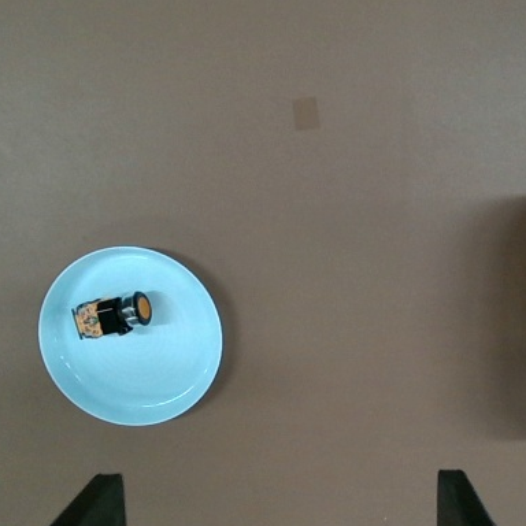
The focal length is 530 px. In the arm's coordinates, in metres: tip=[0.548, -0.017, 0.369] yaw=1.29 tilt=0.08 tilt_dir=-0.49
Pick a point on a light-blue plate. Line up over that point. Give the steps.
Light-blue plate: pixel (144, 376)
Where the gripper would land: (314, 281)
Error right in the image ≈ -0.180 m
Error up in the image ≈ -0.096 m
Image right, in the arm's axes = (cos(yaw), sin(yaw)) = (cos(1.29), sin(1.29)) = (0.277, 0.961)
Image up, in the arm's axes = (-sin(yaw), cos(yaw)) = (-0.961, 0.277)
Move = error right × image right + error up × image up = -0.180 × (0.277, 0.961) + (-0.096) × (-0.961, 0.277) = (0.042, -0.200) m
New position = tip + move = (0.548, -0.017) + (0.042, -0.200) = (0.590, -0.217) m
Length of the move = √(0.042² + (-0.200)²) = 0.204 m
Lined up to begin with (within 0.02 m)? 0.204 ≥ 0.02, so no
